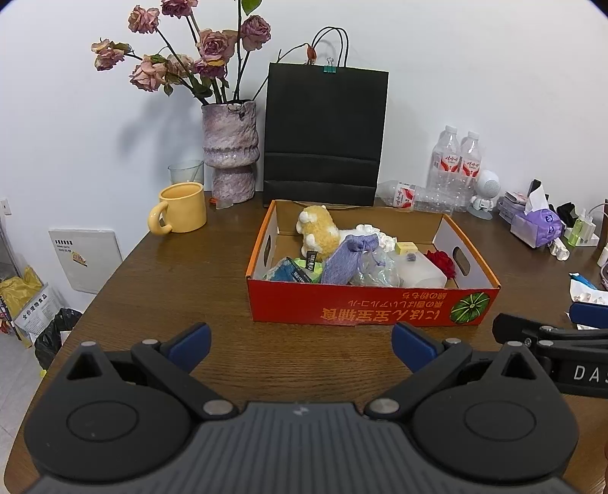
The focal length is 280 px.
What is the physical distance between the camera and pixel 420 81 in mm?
566

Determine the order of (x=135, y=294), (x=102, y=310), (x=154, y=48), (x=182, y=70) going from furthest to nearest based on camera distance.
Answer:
(x=154, y=48)
(x=182, y=70)
(x=135, y=294)
(x=102, y=310)

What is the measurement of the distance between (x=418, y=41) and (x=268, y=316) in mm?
699

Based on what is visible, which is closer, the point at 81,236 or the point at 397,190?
the point at 397,190

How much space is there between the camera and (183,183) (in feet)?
1.846

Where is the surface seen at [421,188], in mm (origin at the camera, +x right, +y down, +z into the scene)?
(290, -163, 639)

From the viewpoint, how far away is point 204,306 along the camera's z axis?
37.0cm

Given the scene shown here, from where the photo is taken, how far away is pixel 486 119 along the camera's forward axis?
1.947 feet

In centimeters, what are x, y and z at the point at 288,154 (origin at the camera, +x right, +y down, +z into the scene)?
(-2.9, -21.4, 58.2)

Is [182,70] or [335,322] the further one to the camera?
[182,70]

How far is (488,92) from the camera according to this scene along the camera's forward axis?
1.801ft

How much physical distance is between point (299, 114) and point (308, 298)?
40.6 cm

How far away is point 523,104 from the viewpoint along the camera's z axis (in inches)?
21.45

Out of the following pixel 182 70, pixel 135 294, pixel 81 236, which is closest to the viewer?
pixel 135 294

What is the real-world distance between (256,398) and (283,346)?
0.248ft

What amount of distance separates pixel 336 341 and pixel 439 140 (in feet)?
1.971

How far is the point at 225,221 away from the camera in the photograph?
58.1 cm

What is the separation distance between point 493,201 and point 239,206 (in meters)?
0.739

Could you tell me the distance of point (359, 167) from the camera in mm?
588

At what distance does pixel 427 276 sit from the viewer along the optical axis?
1.215 ft

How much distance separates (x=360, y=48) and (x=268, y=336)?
0.646 m

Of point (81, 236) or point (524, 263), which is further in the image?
point (81, 236)

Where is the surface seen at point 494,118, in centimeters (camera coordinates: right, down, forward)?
(53.2, -37.8, 58.6)
